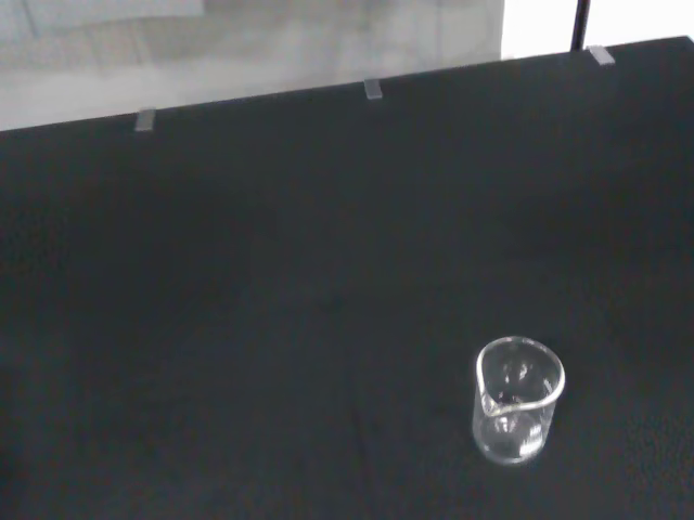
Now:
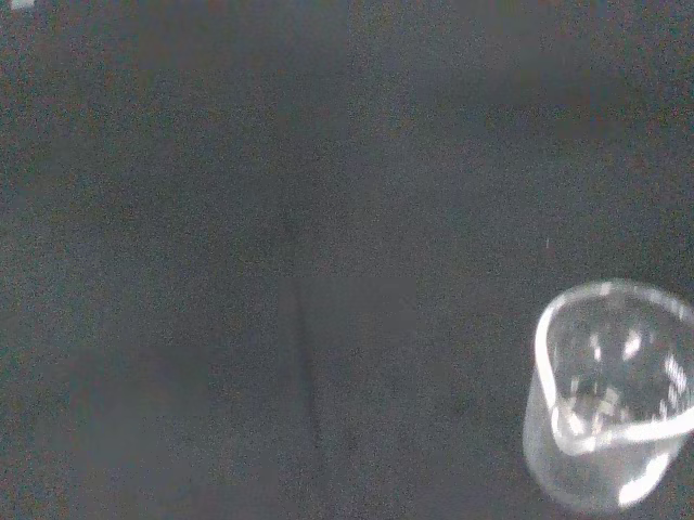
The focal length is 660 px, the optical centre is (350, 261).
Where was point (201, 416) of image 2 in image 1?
[285, 412]
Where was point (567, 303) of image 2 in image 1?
[490, 347]
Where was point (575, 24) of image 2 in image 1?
[516, 173]
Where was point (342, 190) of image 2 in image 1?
[365, 278]
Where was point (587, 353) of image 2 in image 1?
[502, 378]
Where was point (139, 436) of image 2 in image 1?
[249, 422]
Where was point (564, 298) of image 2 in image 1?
[489, 344]
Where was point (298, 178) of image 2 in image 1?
[337, 269]
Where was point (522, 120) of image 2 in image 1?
[479, 237]
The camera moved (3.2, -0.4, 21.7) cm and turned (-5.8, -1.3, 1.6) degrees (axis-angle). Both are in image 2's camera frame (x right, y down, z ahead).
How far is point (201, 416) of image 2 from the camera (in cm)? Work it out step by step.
Match in image 1: (285, 412)
Lens distortion: small
With the camera's turn undone = (285, 412) rotated by (5.8, 1.3, -1.6) degrees = (304, 344)
Shift in x = 304 - 201 = 103 px
Pixels from centre = 304 - 350 = -46 px
Depth = (focal length * move right - pixels from centre * move ahead) / shift = (660 * 3.2 - (-46) * 21.7) / 103 = (2112 - (-998.2)) / 103 = 3110.2 / 103 = 30.2 cm
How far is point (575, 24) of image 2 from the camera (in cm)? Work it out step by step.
Match in image 1: (516, 173)
Lens distortion: small
With the camera's turn undone = (516, 173) rotated by (5.8, 1.3, -1.6) degrees = (532, 98)
Shift in y = 98 - 24 = 74 px
Pixels from centre = 98 - 261 = -163 px
Depth = (focal length * move down - pixels from centre * move ahead) / shift = (660 * (-0.4) - (-163) * 21.7) / 74 = (-264 - (-3537.1)) / 74 = 3273.1 / 74 = 44.2 cm
